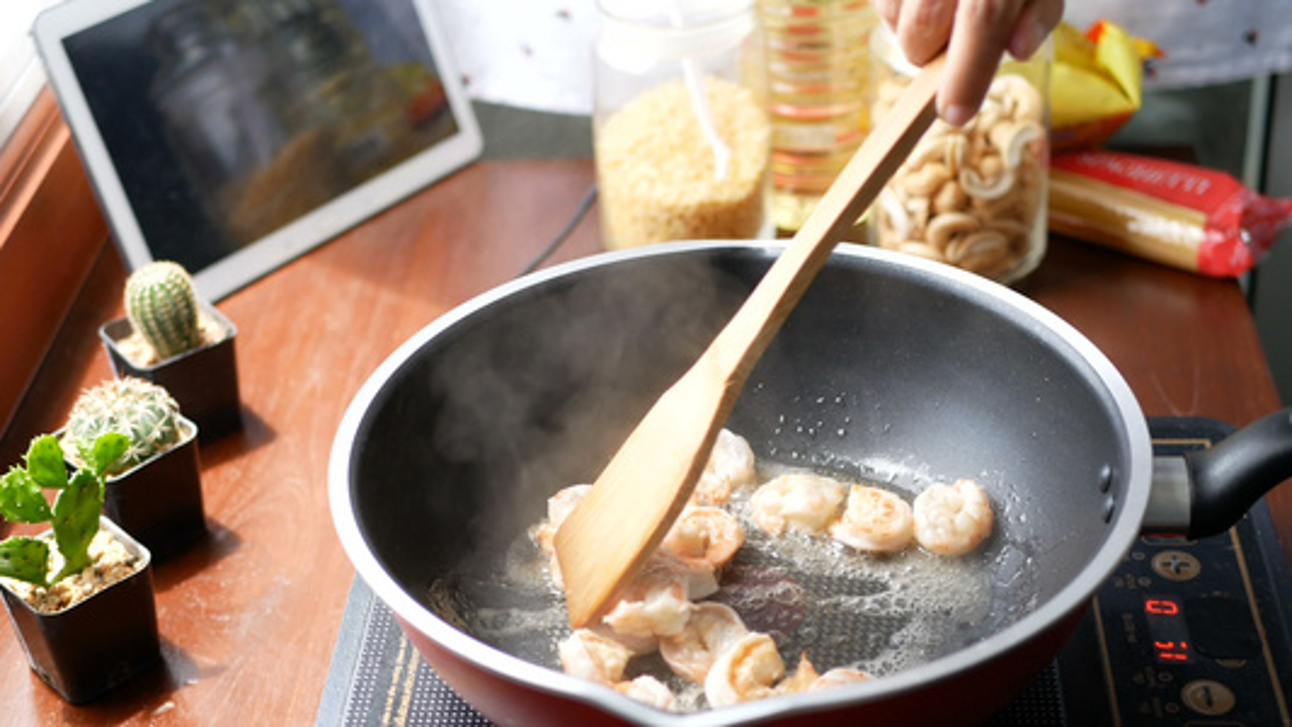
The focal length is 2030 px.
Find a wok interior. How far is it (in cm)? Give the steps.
Location: (796, 408)
Edge pixels: (367, 415), (1108, 408)
Span in the image = sqrt((1108 - 367)^2 + (415 - 408)^2) = 741 px
Real span: about 29.6 cm
Depth = focal length * real span / span in the image = 2030 * 29.6 / 741 = 81.1 cm
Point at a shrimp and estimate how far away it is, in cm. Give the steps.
Location: (796, 502)
Edge pixels: (755, 512), (844, 493)
Span in the image = sqrt((844 - 755)^2 + (512 - 493)^2) = 91 px
Real span: about 3.6 cm
Depth = focal length * real span / span in the image = 2030 * 3.6 / 91 = 80.3 cm
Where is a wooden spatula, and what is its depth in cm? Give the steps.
Location: (716, 384)
Edge pixels: (570, 621), (939, 59)
Span in the image = sqrt((939 - 570)^2 + (621 - 59)^2) = 672 px
Real span: about 24.2 cm
Depth = focal length * real span / span in the image = 2030 * 24.2 / 672 = 73.1 cm
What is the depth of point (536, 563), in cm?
79.7
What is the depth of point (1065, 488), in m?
0.754
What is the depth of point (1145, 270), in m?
0.959
